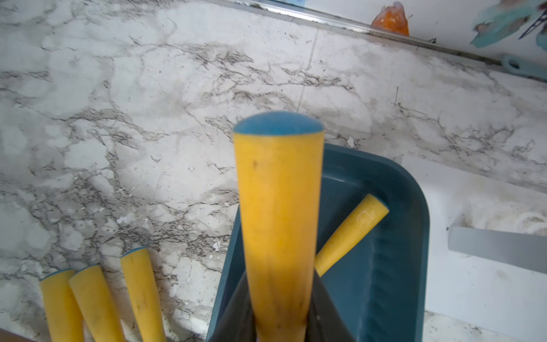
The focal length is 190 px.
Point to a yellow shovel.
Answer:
(278, 207)

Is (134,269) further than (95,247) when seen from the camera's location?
No

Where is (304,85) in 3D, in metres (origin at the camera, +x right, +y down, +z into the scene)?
(0.041, -0.105, 0.258)

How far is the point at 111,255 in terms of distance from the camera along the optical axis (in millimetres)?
224

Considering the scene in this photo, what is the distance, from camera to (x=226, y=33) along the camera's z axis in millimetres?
274

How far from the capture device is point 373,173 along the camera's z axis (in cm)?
19.8

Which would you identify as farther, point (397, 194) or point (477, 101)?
point (477, 101)

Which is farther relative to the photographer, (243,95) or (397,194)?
(243,95)

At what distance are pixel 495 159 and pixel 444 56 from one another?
0.142 metres

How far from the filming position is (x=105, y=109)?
25.5 cm

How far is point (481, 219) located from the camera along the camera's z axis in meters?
0.213

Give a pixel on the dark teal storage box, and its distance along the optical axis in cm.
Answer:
(399, 237), 18.8 cm

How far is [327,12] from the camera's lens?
28.3cm

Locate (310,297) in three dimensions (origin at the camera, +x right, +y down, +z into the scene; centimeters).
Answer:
(1.2, 4.1, 6.6)

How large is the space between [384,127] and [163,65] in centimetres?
30.6

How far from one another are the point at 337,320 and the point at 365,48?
0.307m

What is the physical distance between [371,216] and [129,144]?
0.974ft

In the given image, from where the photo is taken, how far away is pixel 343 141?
0.801ft

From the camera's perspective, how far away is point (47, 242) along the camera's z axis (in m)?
0.227
